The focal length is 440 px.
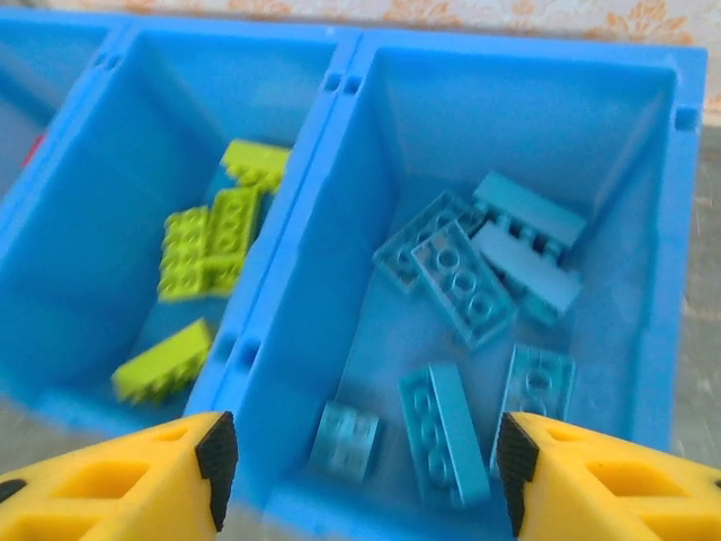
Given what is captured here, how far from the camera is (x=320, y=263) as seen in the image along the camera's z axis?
0.688 feet

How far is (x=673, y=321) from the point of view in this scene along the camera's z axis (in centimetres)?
14.7

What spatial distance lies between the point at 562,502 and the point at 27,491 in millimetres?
77

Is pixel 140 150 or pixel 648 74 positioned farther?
pixel 140 150

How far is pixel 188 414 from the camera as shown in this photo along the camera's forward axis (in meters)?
0.170

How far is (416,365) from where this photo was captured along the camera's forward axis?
266mm

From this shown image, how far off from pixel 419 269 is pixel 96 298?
0.201 m

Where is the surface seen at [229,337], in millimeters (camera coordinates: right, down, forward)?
(-55, 29, 179)

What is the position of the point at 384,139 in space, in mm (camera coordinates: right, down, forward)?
(11, -74, 254)

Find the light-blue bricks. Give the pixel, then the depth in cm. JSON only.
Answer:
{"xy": [473, 282], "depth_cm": 24.9}

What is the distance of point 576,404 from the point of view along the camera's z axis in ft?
0.685

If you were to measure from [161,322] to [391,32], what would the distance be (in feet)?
0.796

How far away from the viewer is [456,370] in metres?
0.234

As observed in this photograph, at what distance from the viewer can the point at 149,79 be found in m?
0.276

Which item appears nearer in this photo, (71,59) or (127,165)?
(127,165)

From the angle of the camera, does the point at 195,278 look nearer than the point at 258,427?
No

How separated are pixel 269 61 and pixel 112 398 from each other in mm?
222

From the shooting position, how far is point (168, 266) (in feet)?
0.982

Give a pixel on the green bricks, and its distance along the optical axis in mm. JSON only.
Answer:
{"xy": [214, 248], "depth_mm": 304}
